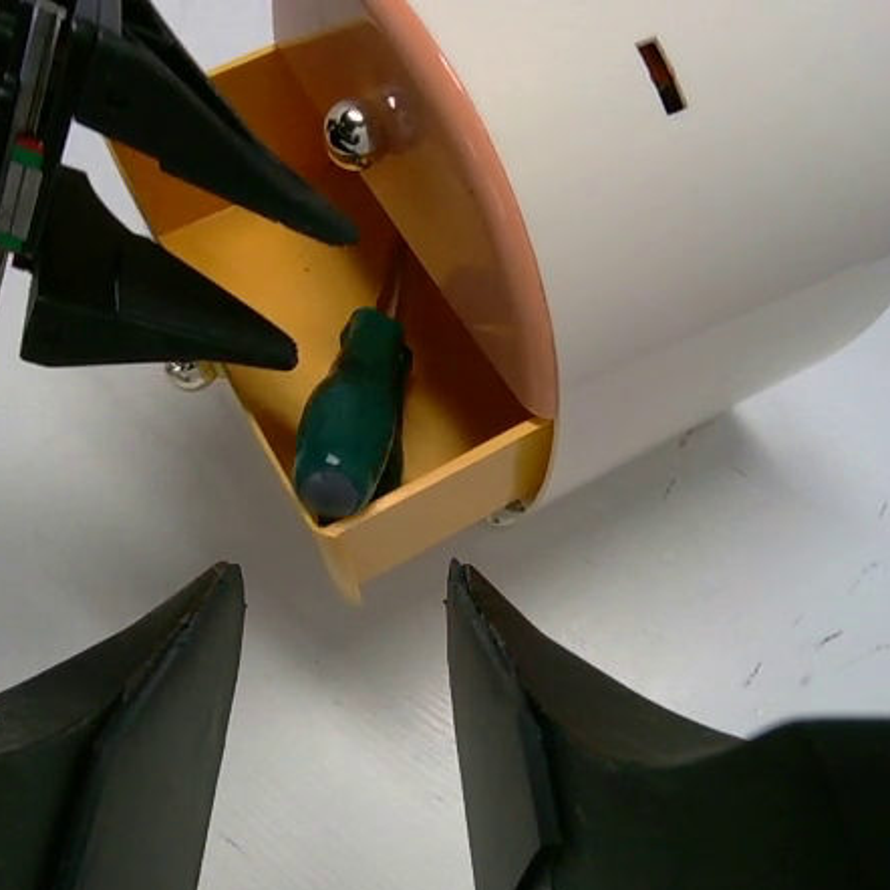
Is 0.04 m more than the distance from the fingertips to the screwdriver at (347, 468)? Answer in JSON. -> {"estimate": false}
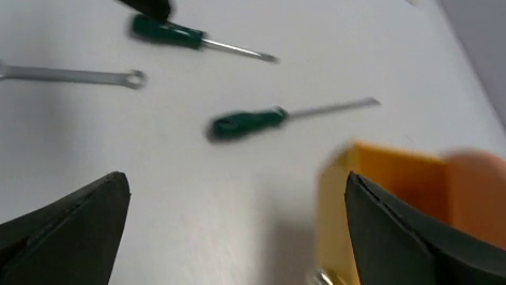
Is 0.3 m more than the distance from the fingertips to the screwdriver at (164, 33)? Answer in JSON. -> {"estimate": false}
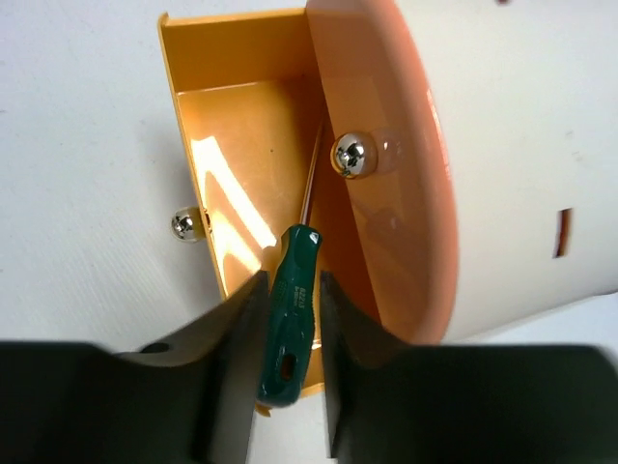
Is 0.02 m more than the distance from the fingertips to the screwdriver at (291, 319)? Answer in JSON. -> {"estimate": false}
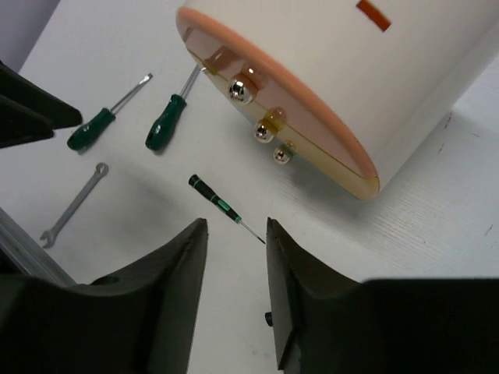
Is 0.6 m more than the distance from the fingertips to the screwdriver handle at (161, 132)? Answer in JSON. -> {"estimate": true}
